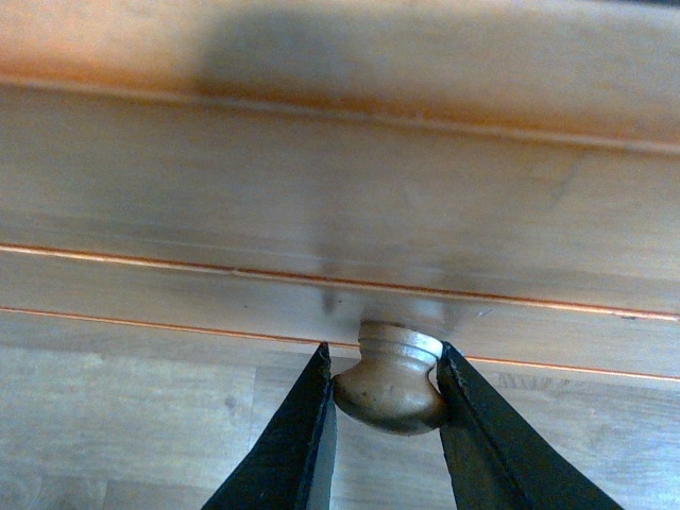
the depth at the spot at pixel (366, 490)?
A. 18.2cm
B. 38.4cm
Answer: B
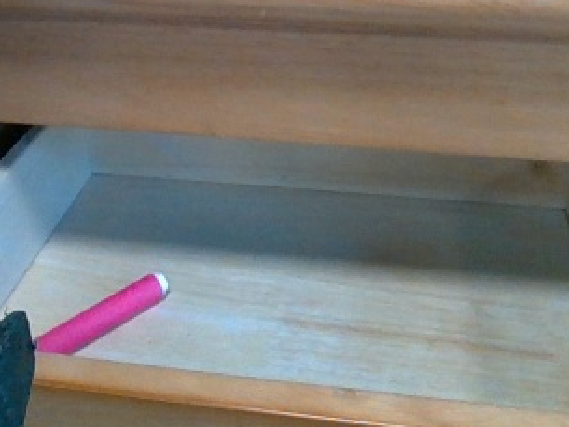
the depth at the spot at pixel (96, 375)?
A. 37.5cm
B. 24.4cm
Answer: B
